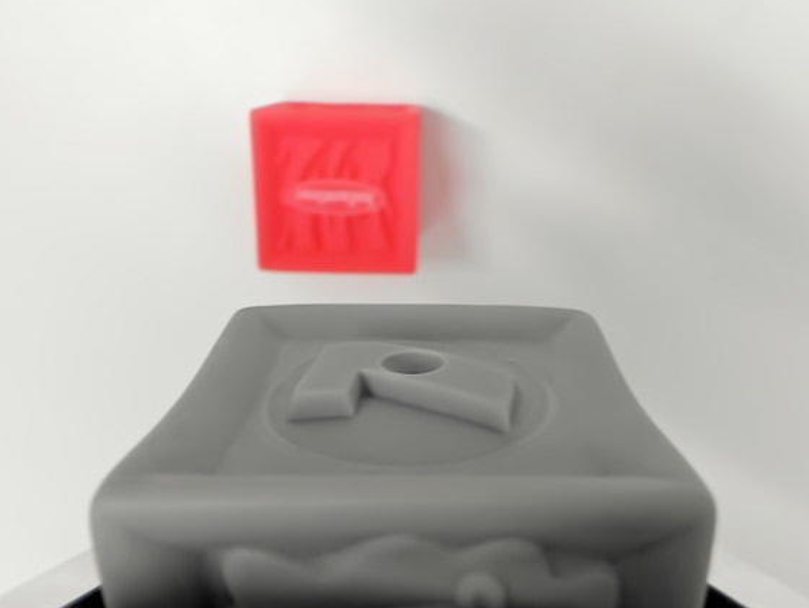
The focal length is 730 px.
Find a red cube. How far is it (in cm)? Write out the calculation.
Pixel: (337, 166)
Edge pixels: (255, 187), (418, 187)
Size in pixels = 418 - 255 = 163 px
Physical size ≈ 5.4 cm
Distance from the camera = focal length · physical size / size in pixels = 730 · 5.4 / 163 = 24.2 cm
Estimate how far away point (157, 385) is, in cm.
31.6
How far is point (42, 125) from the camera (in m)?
0.29
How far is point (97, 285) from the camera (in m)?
0.30
